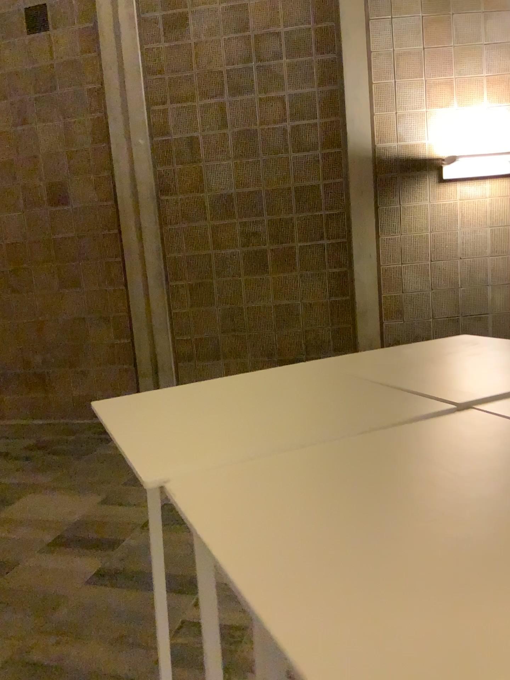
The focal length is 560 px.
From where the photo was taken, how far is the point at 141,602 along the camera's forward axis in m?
2.51

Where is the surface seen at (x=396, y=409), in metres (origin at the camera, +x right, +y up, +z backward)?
(0.27, -0.15, -1.08)

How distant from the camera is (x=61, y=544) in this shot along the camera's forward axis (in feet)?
10.2

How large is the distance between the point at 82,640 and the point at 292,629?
2187 mm

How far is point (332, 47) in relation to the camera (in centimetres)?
471

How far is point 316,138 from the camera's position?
15.8 ft

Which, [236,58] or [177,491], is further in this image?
[236,58]

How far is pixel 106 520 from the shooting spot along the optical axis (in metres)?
3.35

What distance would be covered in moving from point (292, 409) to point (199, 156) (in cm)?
422

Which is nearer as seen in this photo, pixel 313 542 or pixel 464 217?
pixel 313 542

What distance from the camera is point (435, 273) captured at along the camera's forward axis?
4.98 m

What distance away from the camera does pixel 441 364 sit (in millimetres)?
1422

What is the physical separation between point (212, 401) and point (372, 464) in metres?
0.52

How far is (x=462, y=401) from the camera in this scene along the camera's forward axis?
1.09 meters

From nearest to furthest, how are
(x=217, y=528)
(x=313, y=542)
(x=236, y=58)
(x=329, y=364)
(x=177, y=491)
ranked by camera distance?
(x=313, y=542) → (x=217, y=528) → (x=177, y=491) → (x=329, y=364) → (x=236, y=58)

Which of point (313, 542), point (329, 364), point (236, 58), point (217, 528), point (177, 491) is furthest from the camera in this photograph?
point (236, 58)

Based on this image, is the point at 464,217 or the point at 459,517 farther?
the point at 464,217

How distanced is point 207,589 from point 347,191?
4.18 metres

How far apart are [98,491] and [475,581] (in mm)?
3586

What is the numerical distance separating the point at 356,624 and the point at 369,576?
0.07m

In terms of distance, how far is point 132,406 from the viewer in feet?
4.24

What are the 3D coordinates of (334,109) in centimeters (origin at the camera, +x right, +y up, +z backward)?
(68, 189, -477)

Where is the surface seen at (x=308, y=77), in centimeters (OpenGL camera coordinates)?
(46, 216, -477)
